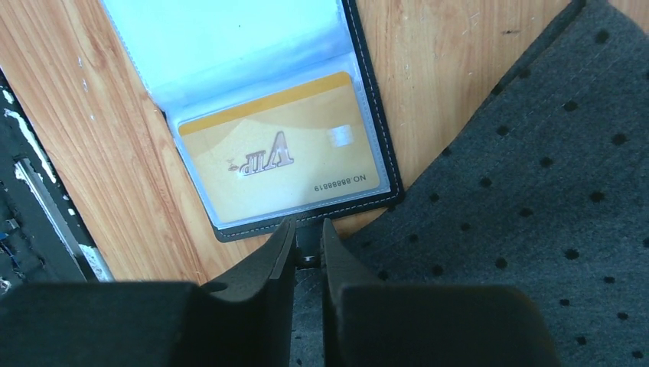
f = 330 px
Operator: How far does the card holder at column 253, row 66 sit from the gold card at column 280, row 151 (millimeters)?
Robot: 38
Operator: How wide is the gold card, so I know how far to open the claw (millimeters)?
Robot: 54
